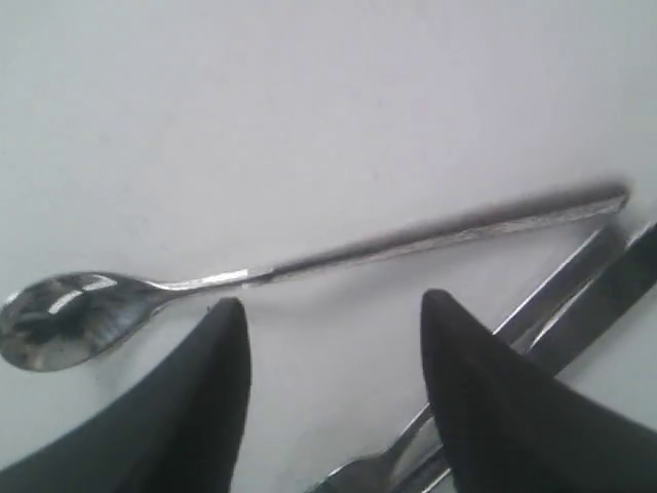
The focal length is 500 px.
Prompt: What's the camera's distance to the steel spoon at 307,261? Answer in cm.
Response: Roughly 17.0 cm

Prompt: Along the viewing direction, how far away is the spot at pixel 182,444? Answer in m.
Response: Roughly 0.076 m

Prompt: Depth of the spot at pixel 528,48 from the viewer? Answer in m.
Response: Roughly 0.168 m

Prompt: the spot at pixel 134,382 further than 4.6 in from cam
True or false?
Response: True

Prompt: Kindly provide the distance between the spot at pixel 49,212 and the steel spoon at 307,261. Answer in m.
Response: Roughly 0.086 m

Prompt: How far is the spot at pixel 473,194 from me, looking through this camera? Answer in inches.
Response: Roughly 6.6 in

